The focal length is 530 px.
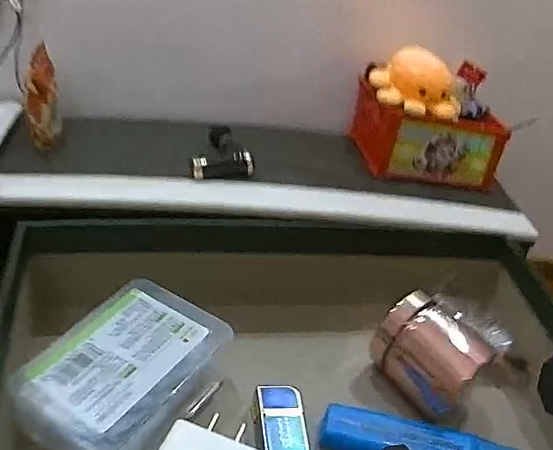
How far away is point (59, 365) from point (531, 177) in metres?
1.584

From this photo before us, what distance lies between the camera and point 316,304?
308 mm

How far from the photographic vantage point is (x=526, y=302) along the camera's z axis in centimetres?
29.0

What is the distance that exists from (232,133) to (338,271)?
3.131ft

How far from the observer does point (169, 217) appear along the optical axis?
94.9 cm

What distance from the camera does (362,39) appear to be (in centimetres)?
121.0

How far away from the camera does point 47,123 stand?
40.05 inches

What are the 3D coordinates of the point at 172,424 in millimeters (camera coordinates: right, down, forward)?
(-41, 82, 205)

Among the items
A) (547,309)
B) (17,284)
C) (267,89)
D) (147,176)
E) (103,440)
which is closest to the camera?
(103,440)

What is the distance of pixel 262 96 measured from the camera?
1.251 meters

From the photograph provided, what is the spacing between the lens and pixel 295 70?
1.227 m

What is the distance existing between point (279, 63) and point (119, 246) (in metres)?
1.036

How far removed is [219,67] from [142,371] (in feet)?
3.537

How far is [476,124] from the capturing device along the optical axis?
113.4 centimetres

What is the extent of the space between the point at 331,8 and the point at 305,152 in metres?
0.345

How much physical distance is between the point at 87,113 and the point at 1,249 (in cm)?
41.1

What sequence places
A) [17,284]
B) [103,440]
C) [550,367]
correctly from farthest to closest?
1. [17,284]
2. [103,440]
3. [550,367]

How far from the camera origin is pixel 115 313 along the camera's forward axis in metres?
0.229

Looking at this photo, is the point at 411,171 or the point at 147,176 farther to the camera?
the point at 411,171

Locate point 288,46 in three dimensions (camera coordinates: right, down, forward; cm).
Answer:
(4.4, -41.1, 119.2)

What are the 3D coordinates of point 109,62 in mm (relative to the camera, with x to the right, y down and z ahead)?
(-362, -380, 1137)

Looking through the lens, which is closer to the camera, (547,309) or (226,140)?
(547,309)

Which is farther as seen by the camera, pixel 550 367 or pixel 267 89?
pixel 267 89
